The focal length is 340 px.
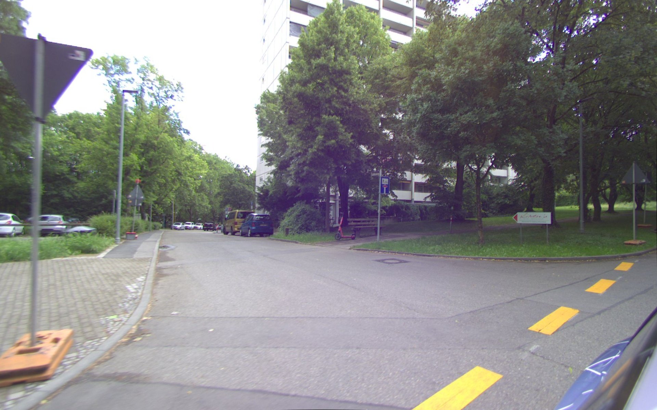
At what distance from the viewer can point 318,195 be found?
30.8 metres

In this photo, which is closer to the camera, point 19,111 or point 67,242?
point 67,242

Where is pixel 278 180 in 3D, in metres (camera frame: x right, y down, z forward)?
(-3.55, -1.52, 26.56)

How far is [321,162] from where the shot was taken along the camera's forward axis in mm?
16539

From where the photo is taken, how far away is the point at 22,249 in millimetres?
8968

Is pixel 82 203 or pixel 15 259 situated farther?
pixel 82 203

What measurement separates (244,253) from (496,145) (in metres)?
9.17

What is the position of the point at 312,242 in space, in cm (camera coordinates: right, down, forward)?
(-52, 172, 1466)

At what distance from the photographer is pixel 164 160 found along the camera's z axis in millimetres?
32654

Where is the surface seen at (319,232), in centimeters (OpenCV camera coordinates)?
(-26, 174, 1930)

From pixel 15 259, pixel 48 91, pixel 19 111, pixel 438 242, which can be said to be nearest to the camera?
pixel 48 91

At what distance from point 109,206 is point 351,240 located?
54.4 metres

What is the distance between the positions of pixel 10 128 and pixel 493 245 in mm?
35141

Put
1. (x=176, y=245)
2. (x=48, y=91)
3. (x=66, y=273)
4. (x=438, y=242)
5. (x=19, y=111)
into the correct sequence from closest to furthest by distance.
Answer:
(x=48, y=91), (x=66, y=273), (x=438, y=242), (x=176, y=245), (x=19, y=111)

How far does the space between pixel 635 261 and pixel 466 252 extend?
4122mm

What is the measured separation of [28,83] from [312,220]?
58.8 ft

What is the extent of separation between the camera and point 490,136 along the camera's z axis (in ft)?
41.0

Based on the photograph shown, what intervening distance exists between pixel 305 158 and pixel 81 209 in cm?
5403

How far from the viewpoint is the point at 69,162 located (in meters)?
54.5

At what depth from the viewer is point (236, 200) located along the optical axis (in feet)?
217

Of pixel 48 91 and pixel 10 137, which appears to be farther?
pixel 10 137

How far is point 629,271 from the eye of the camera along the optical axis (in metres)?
7.75

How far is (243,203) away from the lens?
215ft
